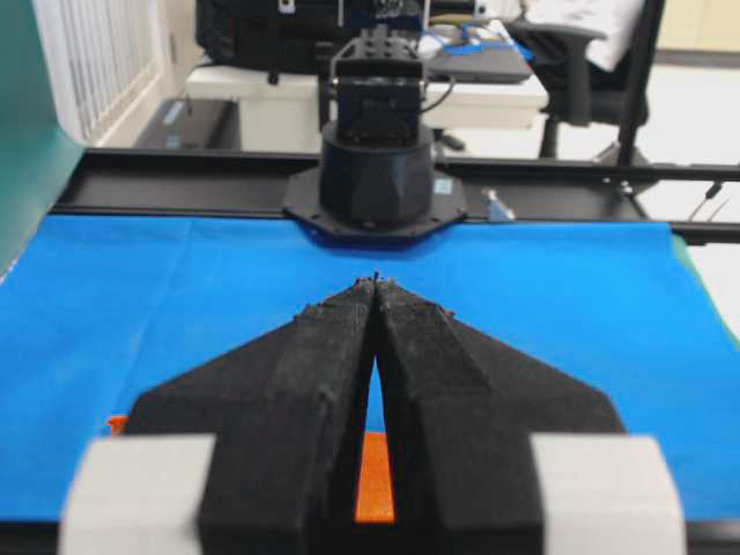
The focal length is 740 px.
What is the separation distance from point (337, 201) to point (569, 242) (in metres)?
0.259

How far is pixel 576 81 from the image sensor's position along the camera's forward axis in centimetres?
205.5

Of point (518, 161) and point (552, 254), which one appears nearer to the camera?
point (552, 254)

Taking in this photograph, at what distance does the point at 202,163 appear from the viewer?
0.971 meters

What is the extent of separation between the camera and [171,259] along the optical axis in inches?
30.16

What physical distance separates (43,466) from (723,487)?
476 millimetres

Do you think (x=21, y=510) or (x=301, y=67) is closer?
(x=21, y=510)

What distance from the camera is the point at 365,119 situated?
800 millimetres

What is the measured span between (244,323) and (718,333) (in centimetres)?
43.1

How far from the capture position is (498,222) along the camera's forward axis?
839 mm

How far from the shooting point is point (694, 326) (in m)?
0.673

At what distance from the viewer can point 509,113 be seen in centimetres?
156.7

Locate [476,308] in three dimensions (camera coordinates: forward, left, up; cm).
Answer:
(69.6, -11.3, -3.3)

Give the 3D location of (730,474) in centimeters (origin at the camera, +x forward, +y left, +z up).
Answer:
(51.8, -26.4, -14.3)

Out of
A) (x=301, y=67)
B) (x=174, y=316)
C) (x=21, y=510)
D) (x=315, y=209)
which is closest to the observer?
(x=21, y=510)

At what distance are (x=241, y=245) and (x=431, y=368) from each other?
0.713m

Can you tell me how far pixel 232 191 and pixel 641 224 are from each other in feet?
1.590

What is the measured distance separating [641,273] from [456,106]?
893 millimetres

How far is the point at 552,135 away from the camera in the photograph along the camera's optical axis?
251.9cm

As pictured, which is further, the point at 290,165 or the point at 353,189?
the point at 290,165

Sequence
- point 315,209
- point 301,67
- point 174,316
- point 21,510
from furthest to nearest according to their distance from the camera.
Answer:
point 301,67 > point 315,209 > point 174,316 > point 21,510

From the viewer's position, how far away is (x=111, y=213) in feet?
2.817

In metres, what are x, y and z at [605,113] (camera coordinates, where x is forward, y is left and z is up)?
(2.156, -0.729, 0.467)
